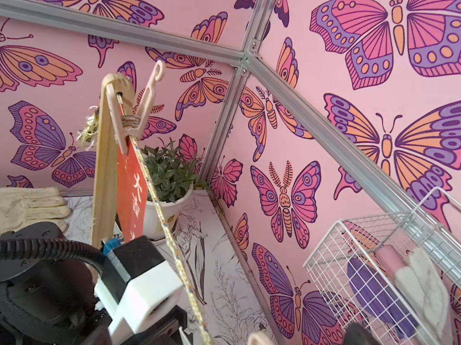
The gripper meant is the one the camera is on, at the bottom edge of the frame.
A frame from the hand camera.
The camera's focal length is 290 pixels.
range to the clothespeg at [129, 122] = 225 mm
range to the red card at [132, 189] = 239 mm
the red card at [132, 189] lateral displacement from the fingertips = left: 82 mm
